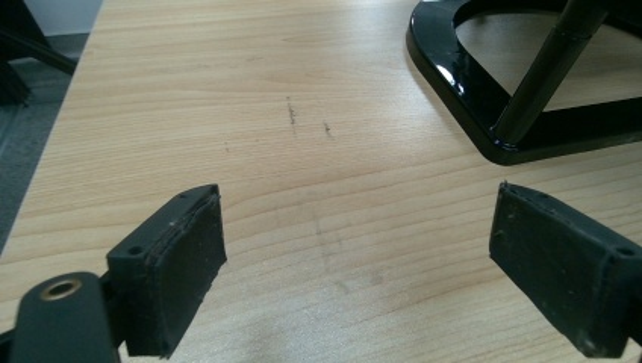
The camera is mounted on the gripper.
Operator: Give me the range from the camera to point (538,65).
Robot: Approximately 15.9 cm
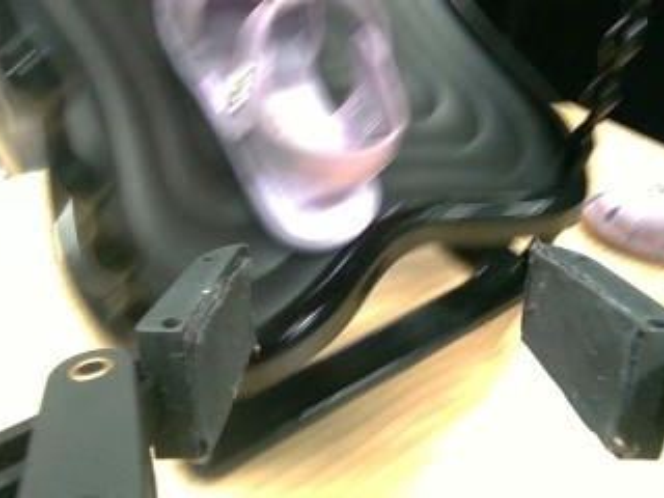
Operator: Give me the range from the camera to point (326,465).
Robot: Approximately 23.4 cm
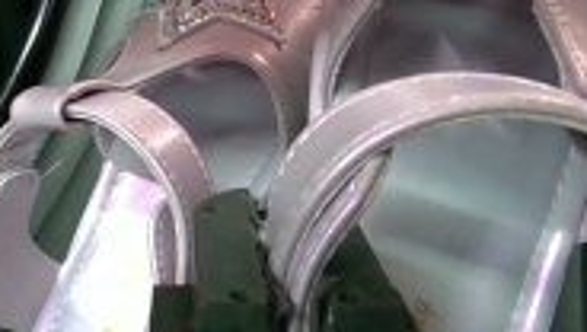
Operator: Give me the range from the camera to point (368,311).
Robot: Approximately 8.3 cm
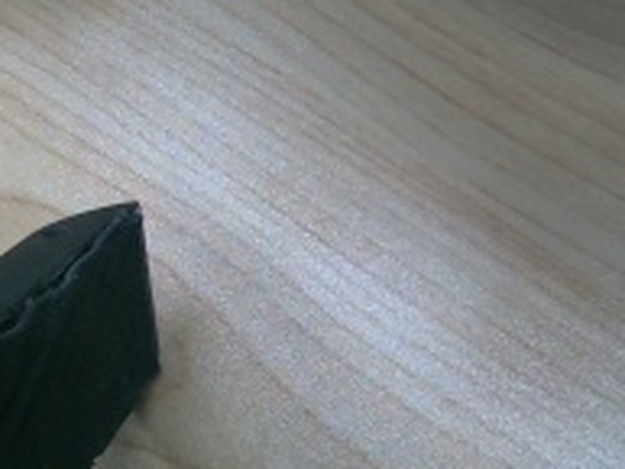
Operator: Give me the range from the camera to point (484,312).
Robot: Approximately 9.7 cm
